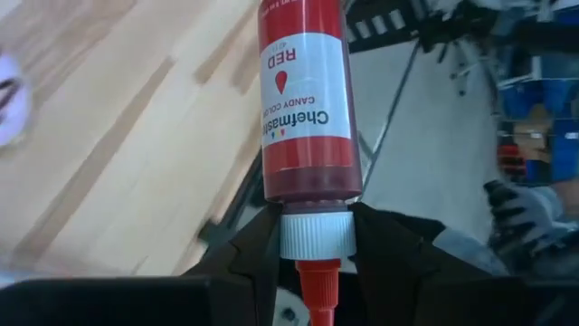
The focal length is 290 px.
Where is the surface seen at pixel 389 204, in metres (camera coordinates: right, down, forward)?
(0.880, 0.341, 2.631)

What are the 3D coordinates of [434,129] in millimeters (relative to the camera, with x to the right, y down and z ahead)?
(1617, -419, 3296)

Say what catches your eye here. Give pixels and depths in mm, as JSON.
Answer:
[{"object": "red candy-colour bottle", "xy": [307, 100], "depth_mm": 97}]

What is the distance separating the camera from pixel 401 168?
9.027 ft

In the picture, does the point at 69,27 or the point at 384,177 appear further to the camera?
the point at 384,177

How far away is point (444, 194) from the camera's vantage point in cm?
359.0

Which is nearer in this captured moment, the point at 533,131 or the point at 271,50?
the point at 271,50

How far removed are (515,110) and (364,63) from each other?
361.1 centimetres

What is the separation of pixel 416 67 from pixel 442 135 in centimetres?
103.6

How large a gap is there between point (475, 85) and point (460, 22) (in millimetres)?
4310

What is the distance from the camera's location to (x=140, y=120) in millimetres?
261

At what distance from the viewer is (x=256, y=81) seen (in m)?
0.35

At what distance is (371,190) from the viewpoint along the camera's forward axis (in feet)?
7.82

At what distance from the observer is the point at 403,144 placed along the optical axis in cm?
277.3

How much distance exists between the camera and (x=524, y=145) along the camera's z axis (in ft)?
14.51

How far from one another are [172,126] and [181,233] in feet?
0.35

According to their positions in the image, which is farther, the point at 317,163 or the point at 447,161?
the point at 447,161

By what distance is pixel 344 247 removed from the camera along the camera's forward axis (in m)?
0.09
